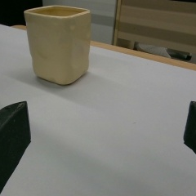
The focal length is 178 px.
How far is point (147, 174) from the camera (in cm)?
17.6
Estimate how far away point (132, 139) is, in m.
0.213
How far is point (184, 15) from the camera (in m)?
1.191
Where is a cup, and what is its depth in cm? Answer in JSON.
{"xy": [58, 42], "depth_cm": 25.3}
